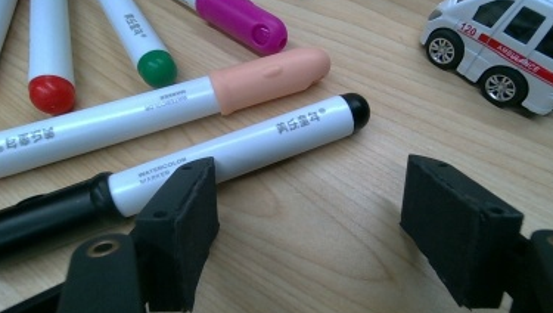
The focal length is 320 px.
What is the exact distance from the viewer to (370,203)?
108 millimetres

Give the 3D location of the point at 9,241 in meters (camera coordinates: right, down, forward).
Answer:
(-0.077, 0.024, 0.093)

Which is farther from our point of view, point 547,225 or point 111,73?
point 111,73

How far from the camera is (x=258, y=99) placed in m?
0.124

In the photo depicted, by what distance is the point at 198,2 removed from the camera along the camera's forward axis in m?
0.148

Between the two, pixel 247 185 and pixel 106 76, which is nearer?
pixel 247 185

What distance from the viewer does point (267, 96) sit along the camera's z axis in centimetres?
12.5

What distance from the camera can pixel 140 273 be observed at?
62 mm

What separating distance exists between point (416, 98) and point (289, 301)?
9.3cm

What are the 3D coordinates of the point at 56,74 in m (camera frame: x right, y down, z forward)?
(-0.086, -0.032, 0.126)

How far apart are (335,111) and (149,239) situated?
0.074 meters

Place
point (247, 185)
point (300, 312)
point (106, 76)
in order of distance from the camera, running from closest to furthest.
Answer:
1. point (300, 312)
2. point (247, 185)
3. point (106, 76)

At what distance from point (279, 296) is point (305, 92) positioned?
0.260ft

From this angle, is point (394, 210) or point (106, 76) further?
point (106, 76)

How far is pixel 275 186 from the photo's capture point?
0.112m

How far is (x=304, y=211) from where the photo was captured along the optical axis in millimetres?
107

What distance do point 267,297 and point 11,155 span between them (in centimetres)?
9.8

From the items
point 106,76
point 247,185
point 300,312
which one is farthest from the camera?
point 106,76

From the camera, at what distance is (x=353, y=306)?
0.092 meters

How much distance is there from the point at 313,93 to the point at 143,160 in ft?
0.234

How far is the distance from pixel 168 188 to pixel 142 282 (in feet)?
0.069

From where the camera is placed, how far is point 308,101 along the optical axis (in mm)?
131

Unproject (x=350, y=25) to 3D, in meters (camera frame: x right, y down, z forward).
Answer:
(0.036, -0.064, 0.155)
